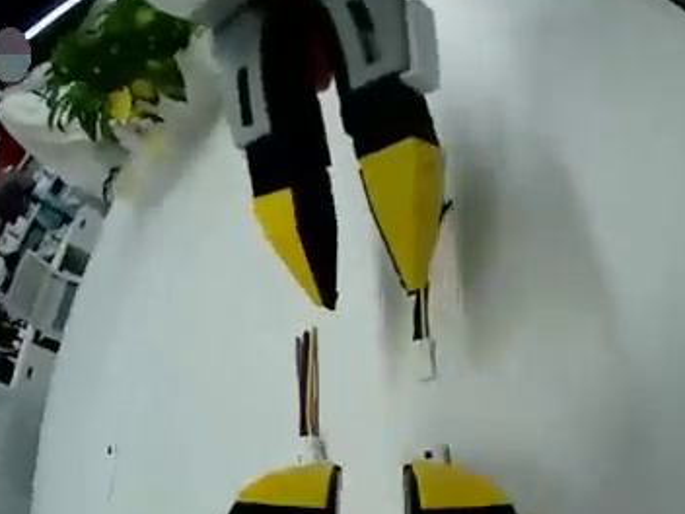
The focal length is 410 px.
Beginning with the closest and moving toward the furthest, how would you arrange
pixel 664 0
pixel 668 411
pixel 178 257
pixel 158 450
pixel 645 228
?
pixel 668 411 → pixel 645 228 → pixel 664 0 → pixel 158 450 → pixel 178 257

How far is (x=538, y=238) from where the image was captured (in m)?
0.17

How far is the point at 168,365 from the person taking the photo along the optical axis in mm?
355

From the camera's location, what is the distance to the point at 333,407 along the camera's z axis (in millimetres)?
200

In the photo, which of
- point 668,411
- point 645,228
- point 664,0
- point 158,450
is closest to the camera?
point 668,411

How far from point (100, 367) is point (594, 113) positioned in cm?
65.2

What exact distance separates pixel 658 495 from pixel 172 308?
422mm

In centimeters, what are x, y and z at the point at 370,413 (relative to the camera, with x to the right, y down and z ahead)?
(1.2, 7.4, 18.3)

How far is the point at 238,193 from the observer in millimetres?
413

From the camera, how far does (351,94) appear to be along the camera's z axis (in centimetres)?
13.5

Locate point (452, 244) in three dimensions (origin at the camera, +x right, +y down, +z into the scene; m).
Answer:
(0.054, -0.006, 0.198)

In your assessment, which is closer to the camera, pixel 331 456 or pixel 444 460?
pixel 444 460

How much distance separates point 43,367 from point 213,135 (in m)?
3.21

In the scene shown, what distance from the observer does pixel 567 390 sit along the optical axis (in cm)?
12.8

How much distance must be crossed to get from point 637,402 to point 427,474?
3.15 inches

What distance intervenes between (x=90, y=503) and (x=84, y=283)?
71.1 cm

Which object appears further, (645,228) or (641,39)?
(641,39)

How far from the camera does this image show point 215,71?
0.62m

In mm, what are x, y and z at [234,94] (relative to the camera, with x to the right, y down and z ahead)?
(-46, -67, 158)

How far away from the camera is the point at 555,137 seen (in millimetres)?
183

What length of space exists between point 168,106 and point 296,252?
0.59 meters

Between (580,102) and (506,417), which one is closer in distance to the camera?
(506,417)

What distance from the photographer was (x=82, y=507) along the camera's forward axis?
391 millimetres
